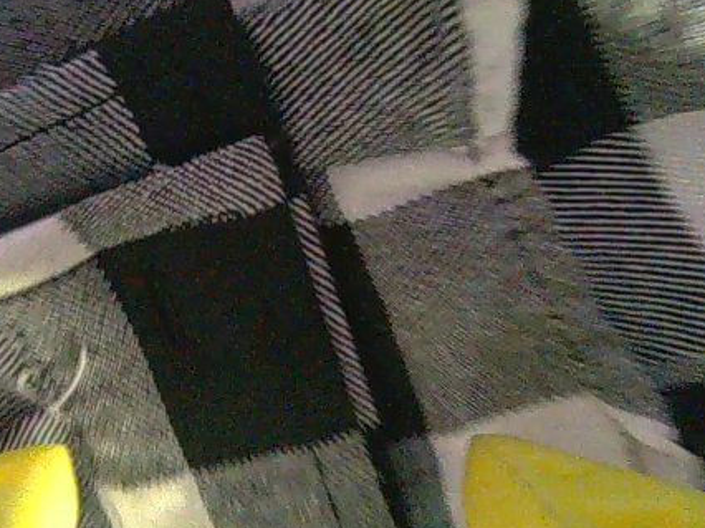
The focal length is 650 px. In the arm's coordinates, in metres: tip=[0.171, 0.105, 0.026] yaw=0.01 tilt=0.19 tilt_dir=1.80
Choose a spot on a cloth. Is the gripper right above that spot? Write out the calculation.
Cloth: pixel (220, 318)
Where the gripper would land: (270, 457)
Offset right in the image ~ -0.007 m
Offset up in the image ~ 0.023 m
Image right, in the arm's axes = (cos(yaw), sin(yaw)) = (cos(0.01), sin(0.01)) = (1.000, 0.010)
Image up, in the arm's axes = (-sin(yaw), cos(yaw)) = (-0.010, 1.000)
Move = offset right * image right + offset up * image up = -0.007 * (1.000, 0.010) + 0.023 * (-0.010, 1.000) = (-0.007, 0.023) m
Target = tip + move = (0.171, 0.105) + (-0.007, 0.023) = (0.164, 0.128) m
Length of the move = sqrt((-0.007)**2 + 0.023**2) = 0.024 m
Lined up (within 0.02 m)? 0.024 >= 0.02, so no
